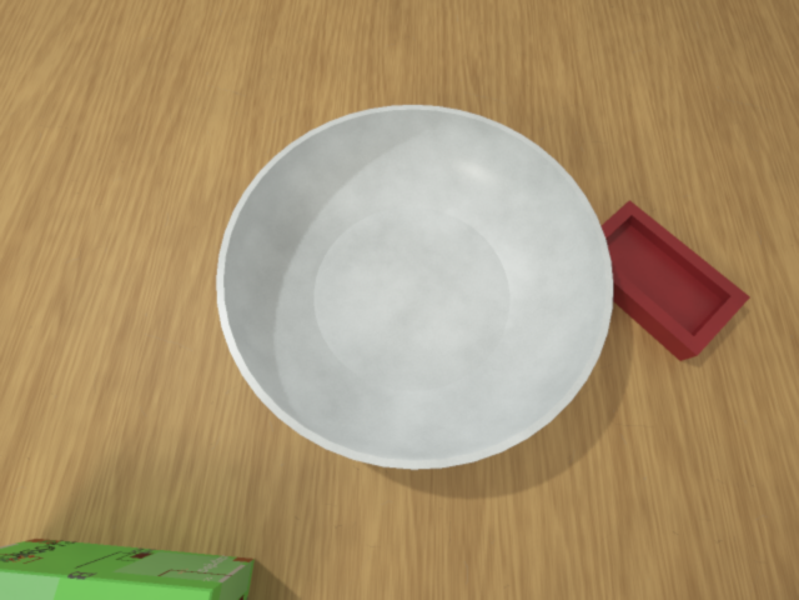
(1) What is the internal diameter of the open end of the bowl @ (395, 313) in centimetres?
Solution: Approx. 21 centimetres
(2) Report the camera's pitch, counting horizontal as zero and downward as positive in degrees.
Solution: Approx. 70 degrees
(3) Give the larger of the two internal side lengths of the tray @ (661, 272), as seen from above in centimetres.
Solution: Approx. 8 centimetres
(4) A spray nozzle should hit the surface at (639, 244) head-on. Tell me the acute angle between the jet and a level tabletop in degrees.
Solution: Approx. 90 degrees
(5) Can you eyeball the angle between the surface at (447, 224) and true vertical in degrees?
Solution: Approx. 90 degrees
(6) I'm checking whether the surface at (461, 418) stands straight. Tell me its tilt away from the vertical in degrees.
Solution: Approx. 50 degrees
